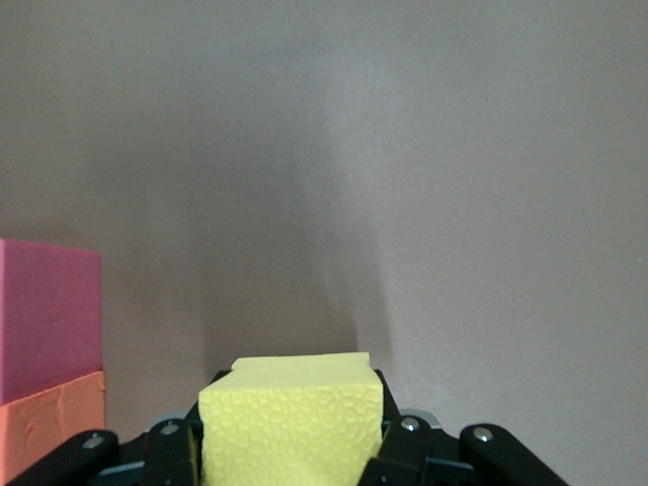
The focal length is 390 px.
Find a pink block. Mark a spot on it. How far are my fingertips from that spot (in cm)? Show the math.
Where the fingertips would meet: at (300, 387), depth ≈ 16.4 cm
Pink block: at (51, 284), depth ≈ 16.3 cm
Ahead = object depth - fingertip depth = 16.3 - 16.4 = -0.1 cm
Right of the fingertips ≈ -10.5 cm
Down from the fingertips ≈ -4.3 cm
Total distance = √(ahead² + right² + down²) = √((-0.1)² + (-10.5)² + (-4.3)²) = 11.3 cm
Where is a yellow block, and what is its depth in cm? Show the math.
Position in the image: (289, 420)
Edge pixels: (201, 419), (381, 419)
Apparent size = 381 - 201 = 180 px
Physical size ≈ 5.4 cm
Depth = focal length × physical size / apparent size = 390 × 5.4 / 180 = 11.7 cm
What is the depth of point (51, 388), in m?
0.156
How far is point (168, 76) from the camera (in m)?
0.212
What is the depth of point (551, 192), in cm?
20.1
